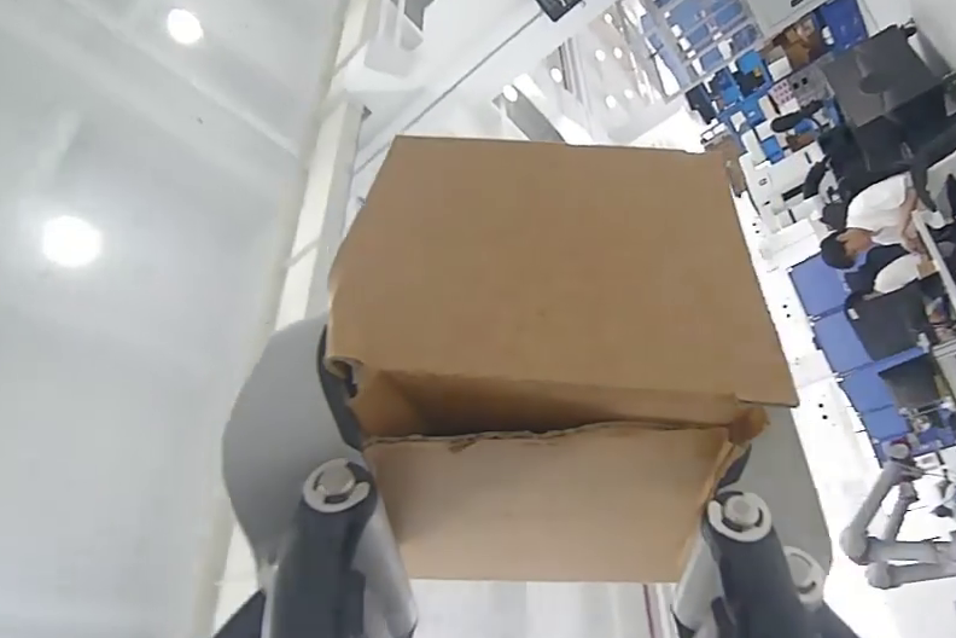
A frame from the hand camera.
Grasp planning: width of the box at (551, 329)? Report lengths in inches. 3.1 inches
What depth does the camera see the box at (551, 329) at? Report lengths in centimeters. 10.1 centimeters
